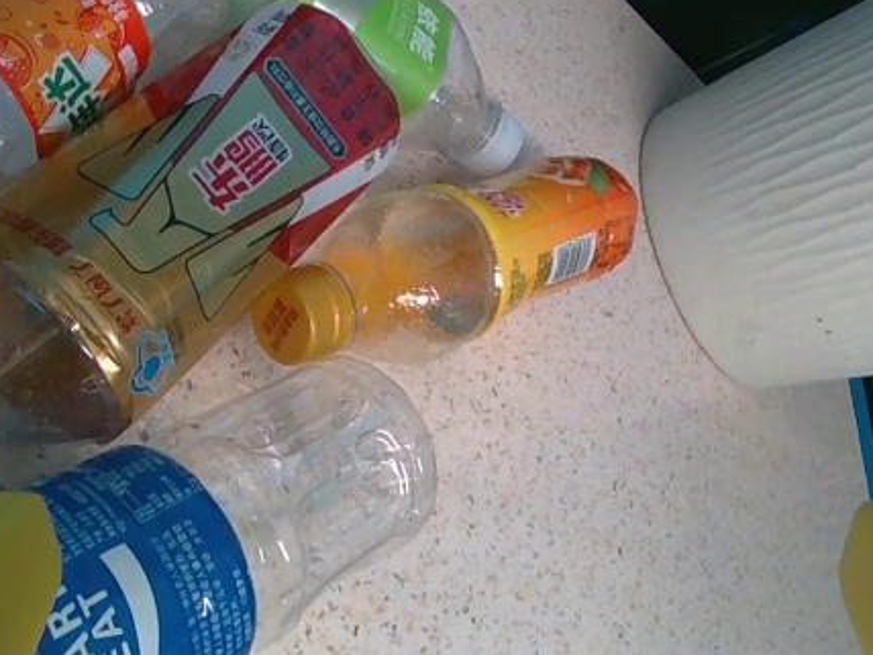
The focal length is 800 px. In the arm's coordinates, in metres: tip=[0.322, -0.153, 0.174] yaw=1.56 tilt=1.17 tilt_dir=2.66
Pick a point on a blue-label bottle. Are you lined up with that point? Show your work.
Blue-label bottle: at (170, 578)
Where the gripper would land, going straight down: (73, 582)
Offset right in the image ~ 0.020 m
Offset up in the image ~ 0.002 m
Image right, in the arm's axes = (cos(yaw), sin(yaw)) = (cos(1.56), sin(1.56)) = (0.011, 1.000)
Image up, in the arm's axes = (-sin(yaw), cos(yaw)) = (-1.000, 0.011)
Move = offset right * image right + offset up * image up = 0.020 * (0.011, 1.000) + 0.002 * (-1.000, 0.011) = (-0.002, 0.020) m
Goal = tip + move = (0.322, -0.153) + (-0.002, 0.020) = (0.320, -0.133) m
Distance to move = sqrt((-0.002)**2 + 0.020**2) = 0.02010 m
Lined up (within 0.02 m)? 0.02010 >= 0.02, so no
